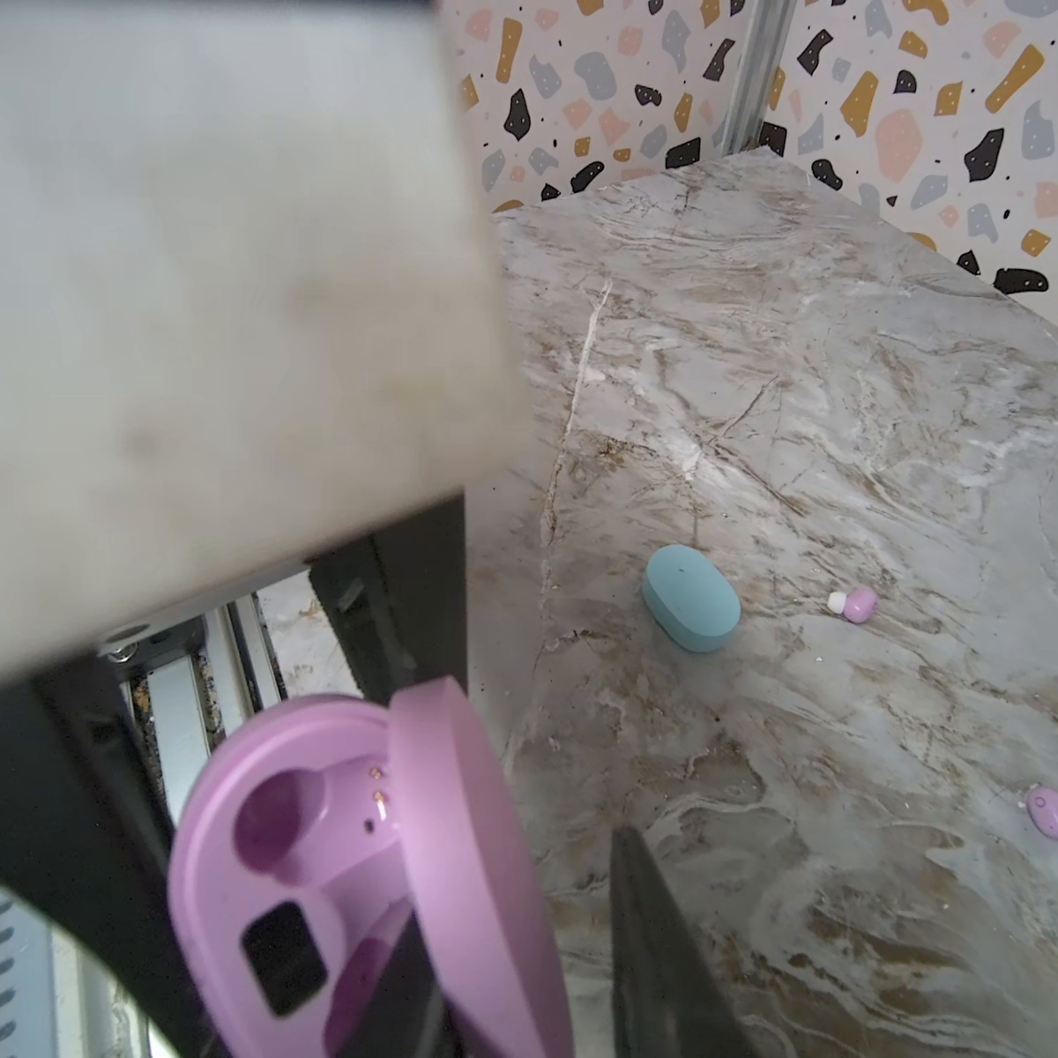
Judging by the image, how wide do you think the pale blue charging case @ <690, 597> is? Report lengths in mm. Format: JSON
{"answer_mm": 57}

What distance is the lid @ <479, 897> from the camera at? Report lengths in mm. Format: JSON
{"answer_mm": 66}

please estimate depth for the pale blue charging case @ <690, 597>
Report lengths in mm. Format: JSON
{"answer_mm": 327}

Estimate depth: the pink oval charging case @ <349, 817>. Report lengths in mm. Format: JSON
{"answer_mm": 94}

